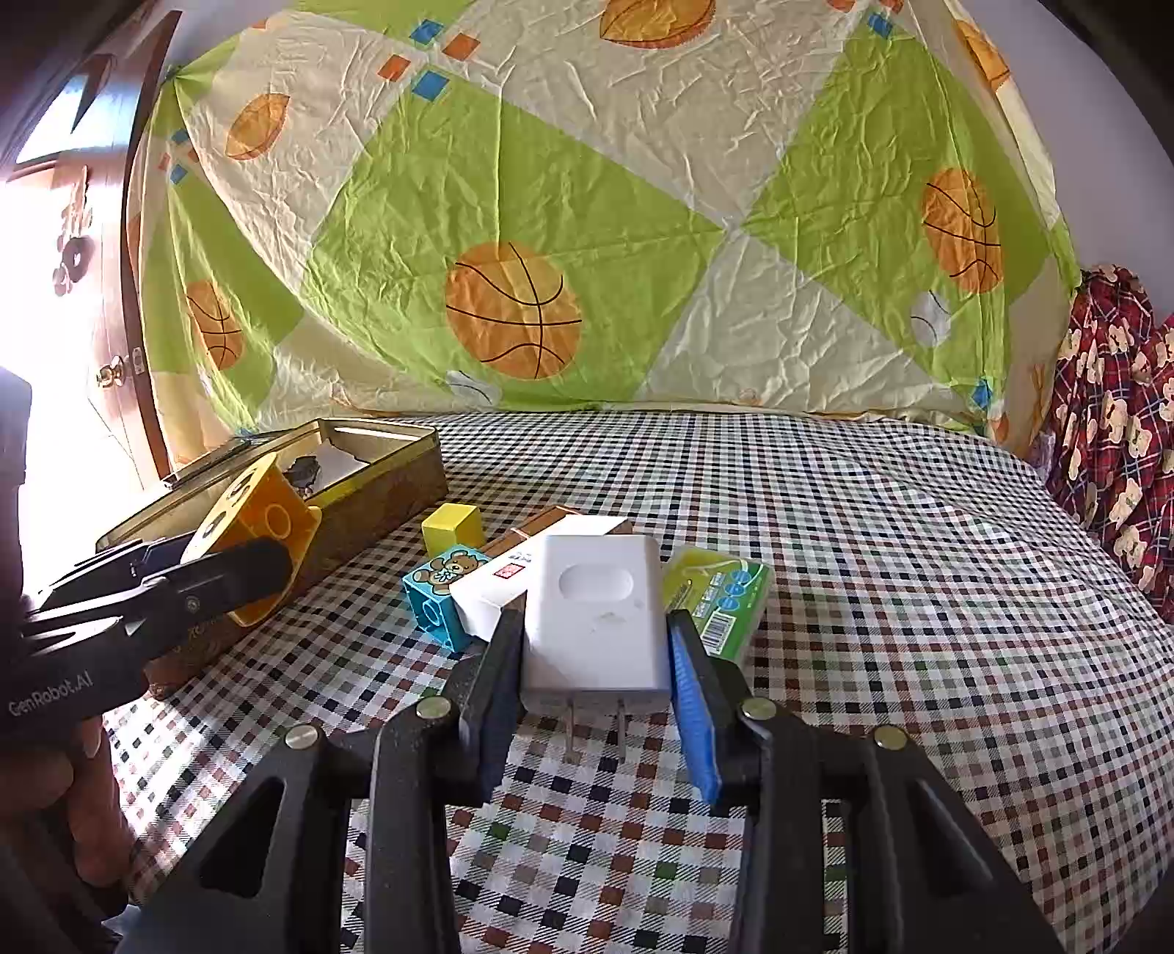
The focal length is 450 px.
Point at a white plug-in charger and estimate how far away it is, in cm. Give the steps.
Location: (596, 641)
Opposite edges: (526, 643), (666, 643)
Span in pixels = 666 - 526 = 140 px
Physical span ≈ 3.4 cm
Depth = focal length × physical span / span in pixels = 450 × 3.4 / 140 = 10.9 cm
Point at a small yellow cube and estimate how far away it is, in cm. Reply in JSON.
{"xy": [454, 525], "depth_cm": 24.9}
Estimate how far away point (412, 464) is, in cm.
31.2
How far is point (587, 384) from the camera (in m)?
0.49
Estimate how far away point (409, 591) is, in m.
0.20
